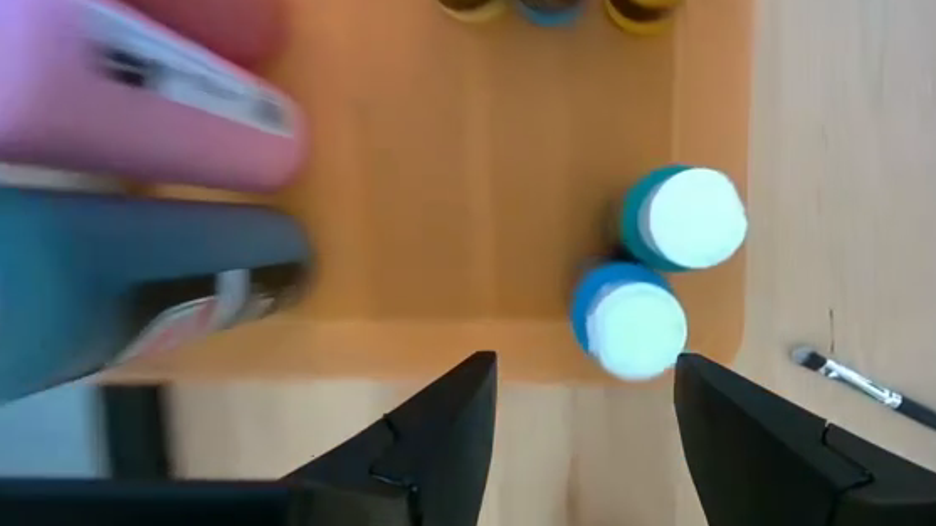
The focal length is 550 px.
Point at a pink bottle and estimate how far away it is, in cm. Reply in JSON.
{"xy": [120, 101], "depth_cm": 13.3}
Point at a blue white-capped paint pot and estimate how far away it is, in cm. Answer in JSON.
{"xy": [627, 316], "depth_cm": 14.8}
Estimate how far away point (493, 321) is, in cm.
25.2
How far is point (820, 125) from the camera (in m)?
0.242
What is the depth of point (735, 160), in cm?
24.4
